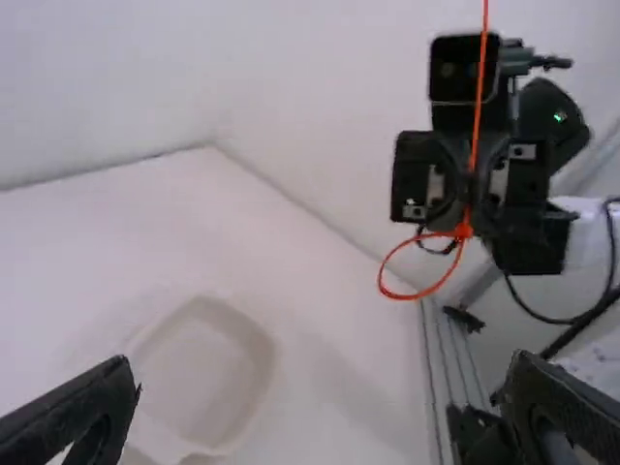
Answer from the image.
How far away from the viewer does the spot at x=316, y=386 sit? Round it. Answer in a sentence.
The camera is 51 cm from the spot at x=316, y=386.
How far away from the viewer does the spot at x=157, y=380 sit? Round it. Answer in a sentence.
The camera is 38 cm from the spot at x=157, y=380.
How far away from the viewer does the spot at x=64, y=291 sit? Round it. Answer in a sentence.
The camera is 40 cm from the spot at x=64, y=291.
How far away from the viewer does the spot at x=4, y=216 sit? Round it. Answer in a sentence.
The camera is 44 cm from the spot at x=4, y=216.
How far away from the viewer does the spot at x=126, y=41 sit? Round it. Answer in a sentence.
The camera is 52 cm from the spot at x=126, y=41.
